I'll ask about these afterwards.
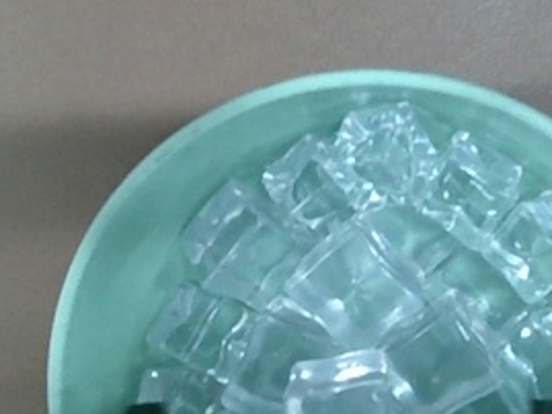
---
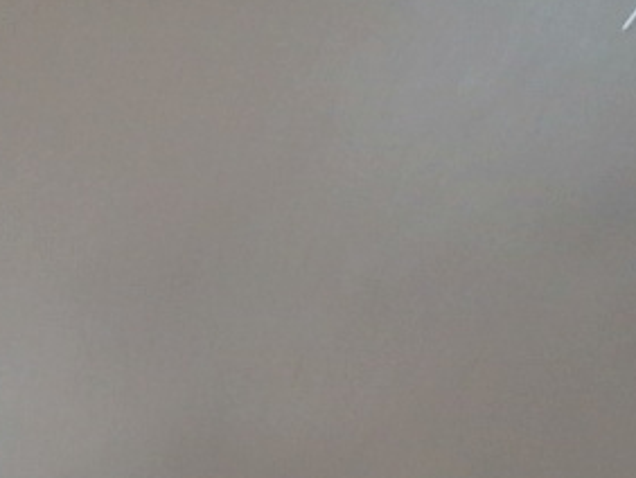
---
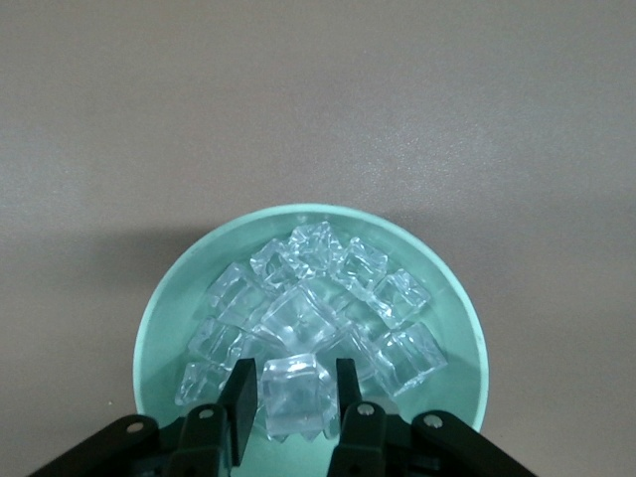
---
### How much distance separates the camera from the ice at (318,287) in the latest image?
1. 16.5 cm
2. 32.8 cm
1

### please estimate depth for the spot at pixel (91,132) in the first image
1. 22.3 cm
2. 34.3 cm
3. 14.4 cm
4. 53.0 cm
1

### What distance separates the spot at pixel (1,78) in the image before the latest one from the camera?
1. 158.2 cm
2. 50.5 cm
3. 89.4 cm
2

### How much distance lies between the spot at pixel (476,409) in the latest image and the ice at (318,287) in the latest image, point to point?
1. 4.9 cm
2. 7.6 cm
2

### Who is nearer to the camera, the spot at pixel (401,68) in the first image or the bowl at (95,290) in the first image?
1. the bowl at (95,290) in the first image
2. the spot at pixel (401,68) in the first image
1

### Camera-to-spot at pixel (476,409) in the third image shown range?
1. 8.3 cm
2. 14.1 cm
2

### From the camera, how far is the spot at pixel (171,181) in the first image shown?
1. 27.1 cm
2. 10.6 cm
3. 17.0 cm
3

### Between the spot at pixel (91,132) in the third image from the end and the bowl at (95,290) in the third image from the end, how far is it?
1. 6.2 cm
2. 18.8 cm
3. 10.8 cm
1

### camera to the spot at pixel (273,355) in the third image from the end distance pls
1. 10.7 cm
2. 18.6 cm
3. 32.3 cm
2

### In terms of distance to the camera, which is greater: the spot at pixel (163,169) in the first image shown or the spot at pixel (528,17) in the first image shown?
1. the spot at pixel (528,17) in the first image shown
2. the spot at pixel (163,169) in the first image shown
1

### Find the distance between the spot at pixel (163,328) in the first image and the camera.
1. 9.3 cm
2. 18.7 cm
2

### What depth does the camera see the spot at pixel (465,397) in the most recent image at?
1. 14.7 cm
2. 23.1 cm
1

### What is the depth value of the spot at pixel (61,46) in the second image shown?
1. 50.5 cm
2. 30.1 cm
1

